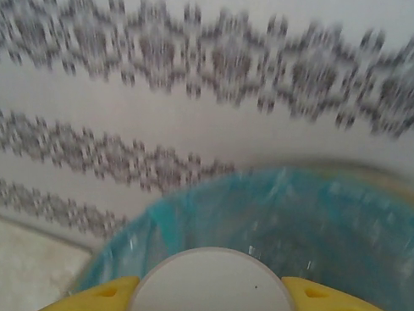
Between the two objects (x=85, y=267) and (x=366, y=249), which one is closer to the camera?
(x=85, y=267)

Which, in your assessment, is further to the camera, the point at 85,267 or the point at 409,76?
the point at 409,76

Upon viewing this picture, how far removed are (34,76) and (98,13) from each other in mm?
110

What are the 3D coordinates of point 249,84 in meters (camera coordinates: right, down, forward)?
(0.032, -0.054, 0.255)

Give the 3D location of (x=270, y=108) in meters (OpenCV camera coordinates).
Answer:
(0.049, -0.036, 0.261)

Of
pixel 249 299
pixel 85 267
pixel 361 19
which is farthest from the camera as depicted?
pixel 361 19

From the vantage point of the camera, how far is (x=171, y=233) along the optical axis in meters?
0.214

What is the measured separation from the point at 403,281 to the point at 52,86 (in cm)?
34.1

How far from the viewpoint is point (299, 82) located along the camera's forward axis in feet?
0.788

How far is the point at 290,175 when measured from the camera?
0.752ft

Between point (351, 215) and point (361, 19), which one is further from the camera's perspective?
point (351, 215)

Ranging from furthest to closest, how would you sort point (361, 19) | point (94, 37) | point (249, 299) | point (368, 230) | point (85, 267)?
point (94, 37), point (368, 230), point (361, 19), point (85, 267), point (249, 299)

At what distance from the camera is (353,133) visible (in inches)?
9.83

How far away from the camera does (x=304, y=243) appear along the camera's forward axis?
0.798 ft

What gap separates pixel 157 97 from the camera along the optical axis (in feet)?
0.955

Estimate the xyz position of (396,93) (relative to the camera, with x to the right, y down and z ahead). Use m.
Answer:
(0.126, -0.042, 0.221)

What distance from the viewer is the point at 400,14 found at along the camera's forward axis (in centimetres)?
19.4

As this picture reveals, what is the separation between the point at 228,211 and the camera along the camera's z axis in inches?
9.08

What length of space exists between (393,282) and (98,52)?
28.8 centimetres

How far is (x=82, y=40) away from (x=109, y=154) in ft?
0.407

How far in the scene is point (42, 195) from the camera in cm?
46.4

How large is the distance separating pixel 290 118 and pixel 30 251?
0.452 m

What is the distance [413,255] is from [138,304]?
0.205 meters
